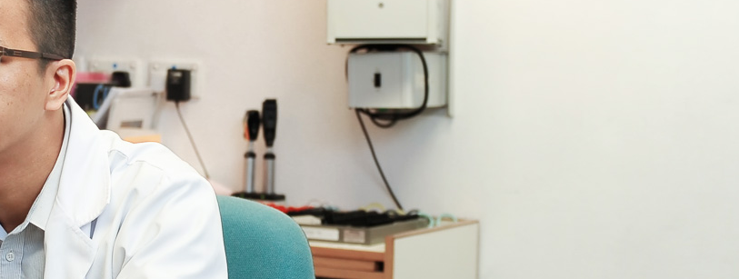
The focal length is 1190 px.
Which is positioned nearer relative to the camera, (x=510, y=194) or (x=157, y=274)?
(x=157, y=274)

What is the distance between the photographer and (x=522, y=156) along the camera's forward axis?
2.80 m

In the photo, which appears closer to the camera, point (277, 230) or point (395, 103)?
point (277, 230)

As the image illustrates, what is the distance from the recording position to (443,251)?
8.65 ft

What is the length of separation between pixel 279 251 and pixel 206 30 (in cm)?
177

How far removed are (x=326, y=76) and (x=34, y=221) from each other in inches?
64.9

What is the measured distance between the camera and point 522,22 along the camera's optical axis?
278 centimetres

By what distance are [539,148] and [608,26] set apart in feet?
1.03

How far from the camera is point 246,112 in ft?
10.1

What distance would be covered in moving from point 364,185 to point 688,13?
2.81 ft

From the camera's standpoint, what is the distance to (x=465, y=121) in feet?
9.36

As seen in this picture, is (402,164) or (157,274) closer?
(157,274)

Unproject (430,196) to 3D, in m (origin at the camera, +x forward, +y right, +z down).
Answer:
(2.90, 0.14, 0.14)

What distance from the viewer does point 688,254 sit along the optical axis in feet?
8.83

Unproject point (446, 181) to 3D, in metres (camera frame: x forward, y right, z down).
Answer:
(2.88, 0.18, 0.10)

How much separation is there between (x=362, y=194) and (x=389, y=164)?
0.11 metres

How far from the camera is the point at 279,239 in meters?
1.44

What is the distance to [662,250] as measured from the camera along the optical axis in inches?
107

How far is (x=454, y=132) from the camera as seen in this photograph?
113 inches

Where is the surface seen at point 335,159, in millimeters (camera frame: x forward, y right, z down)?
(2992, -86, 50)

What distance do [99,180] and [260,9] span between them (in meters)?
1.69
